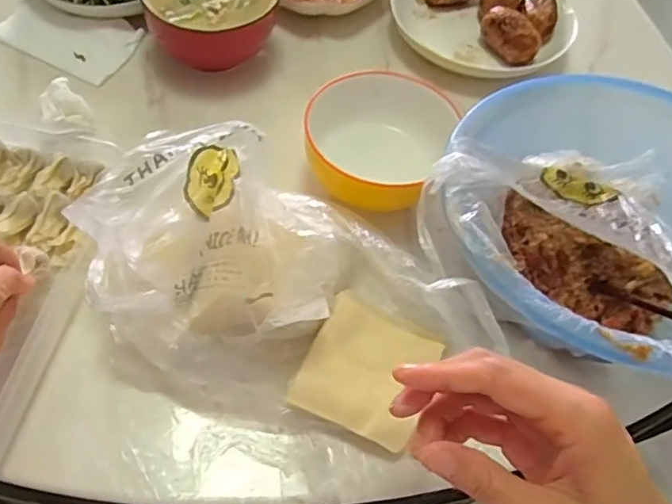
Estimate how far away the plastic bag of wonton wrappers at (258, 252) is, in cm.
37.7
